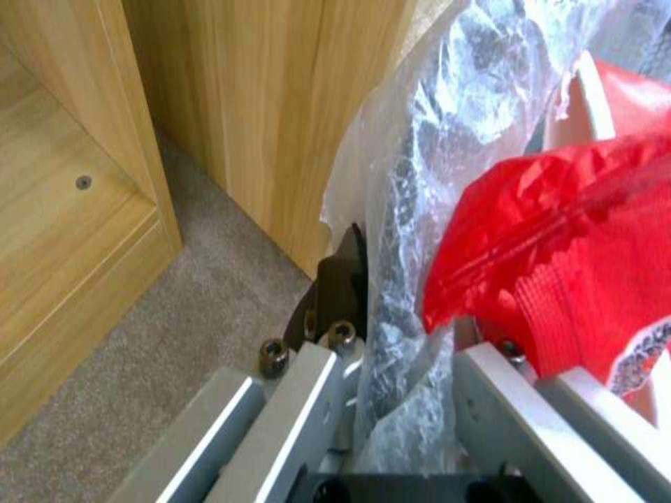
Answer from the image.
* **the spot at <39, 175> camera distance (cm):** 34.6
* **viewer distance to the spot at <356, 264> (cm):** 12.5
* **the spot at <94, 87> camera distance (cm):** 28.9
* **the spot at <136, 256> observed depth (cm):** 36.9
